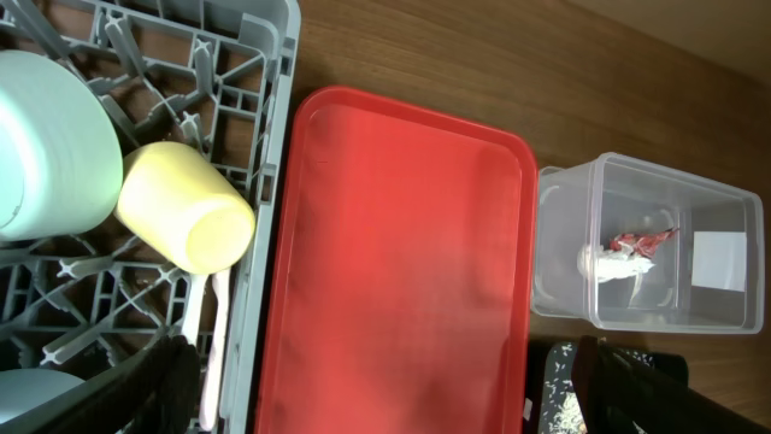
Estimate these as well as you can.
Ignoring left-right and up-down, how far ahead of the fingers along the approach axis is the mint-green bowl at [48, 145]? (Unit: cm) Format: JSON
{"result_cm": 13.5}
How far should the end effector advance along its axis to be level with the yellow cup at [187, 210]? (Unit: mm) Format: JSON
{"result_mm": 140}
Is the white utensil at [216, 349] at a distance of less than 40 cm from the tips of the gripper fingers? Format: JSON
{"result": true}
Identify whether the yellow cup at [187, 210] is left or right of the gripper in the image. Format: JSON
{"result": "left"}
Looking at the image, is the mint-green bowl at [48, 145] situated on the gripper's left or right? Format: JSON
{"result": "left"}
